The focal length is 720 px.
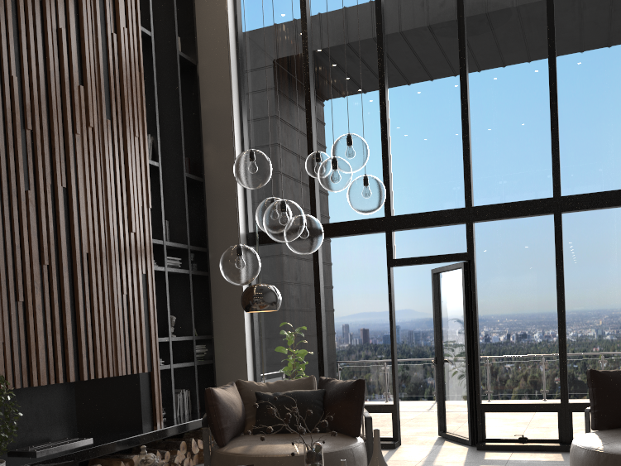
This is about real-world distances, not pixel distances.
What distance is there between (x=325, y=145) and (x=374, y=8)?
4.98ft

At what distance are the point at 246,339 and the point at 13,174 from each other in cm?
360

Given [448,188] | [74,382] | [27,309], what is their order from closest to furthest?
[27,309]
[74,382]
[448,188]

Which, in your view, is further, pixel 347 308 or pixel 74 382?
pixel 347 308

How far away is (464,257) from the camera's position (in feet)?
25.4

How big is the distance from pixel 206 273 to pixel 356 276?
1.77 metres

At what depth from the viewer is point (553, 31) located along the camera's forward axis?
7690 mm

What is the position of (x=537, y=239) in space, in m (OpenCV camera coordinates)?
(2.30, 0.08, 7.60)

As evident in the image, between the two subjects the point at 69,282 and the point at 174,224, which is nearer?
the point at 69,282

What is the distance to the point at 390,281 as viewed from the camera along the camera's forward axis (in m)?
7.97

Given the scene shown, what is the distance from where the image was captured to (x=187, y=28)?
897cm

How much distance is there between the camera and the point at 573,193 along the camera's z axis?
7532 millimetres

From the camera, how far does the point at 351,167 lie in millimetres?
4050

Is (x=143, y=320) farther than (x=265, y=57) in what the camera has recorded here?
No

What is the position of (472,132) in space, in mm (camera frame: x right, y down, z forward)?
(1682, -1012, 7956)

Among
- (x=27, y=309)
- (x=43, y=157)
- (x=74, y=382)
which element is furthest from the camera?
(x=74, y=382)

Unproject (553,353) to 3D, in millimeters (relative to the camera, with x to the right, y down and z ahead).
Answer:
(2475, 1228, 7403)

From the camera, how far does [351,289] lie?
27.0 feet

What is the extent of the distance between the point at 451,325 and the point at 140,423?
3.62 m

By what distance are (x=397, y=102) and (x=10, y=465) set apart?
548 cm

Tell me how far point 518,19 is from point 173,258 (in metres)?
4.31

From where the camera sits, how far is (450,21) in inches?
322

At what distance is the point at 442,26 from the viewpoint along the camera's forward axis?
8198mm
